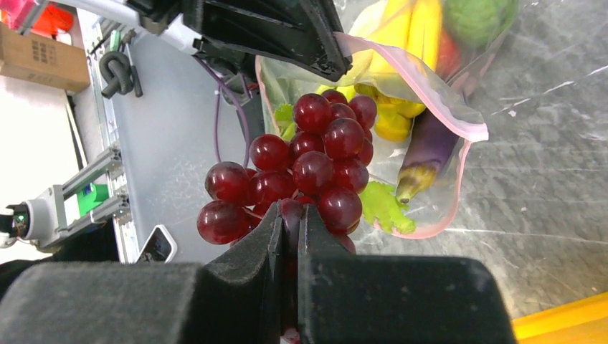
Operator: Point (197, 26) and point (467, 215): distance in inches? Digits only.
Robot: 14.2
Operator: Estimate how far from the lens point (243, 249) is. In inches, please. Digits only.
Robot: 3.5
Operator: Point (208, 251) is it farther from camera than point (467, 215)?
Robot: Yes.
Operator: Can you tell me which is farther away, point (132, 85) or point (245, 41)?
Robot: point (132, 85)
